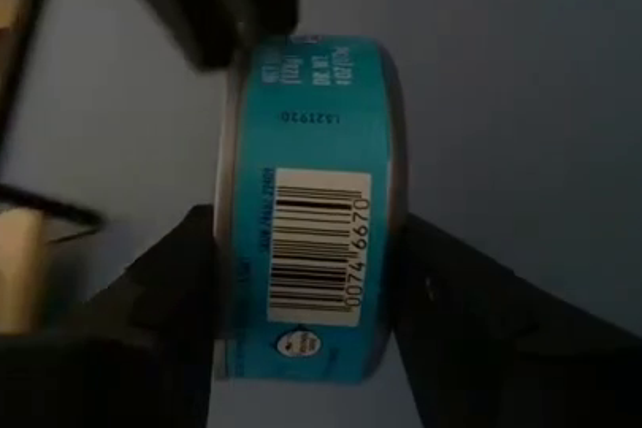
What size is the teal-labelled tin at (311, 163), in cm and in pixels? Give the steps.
Real size ≈ 6.5 cm
Endpoints: (300, 380), (319, 36)
Size in the image = √((319 - 300)² + (380 - 36)²) = 345 px
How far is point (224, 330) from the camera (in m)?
0.089
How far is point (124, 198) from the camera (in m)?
0.318
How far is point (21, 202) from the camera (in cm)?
28.9
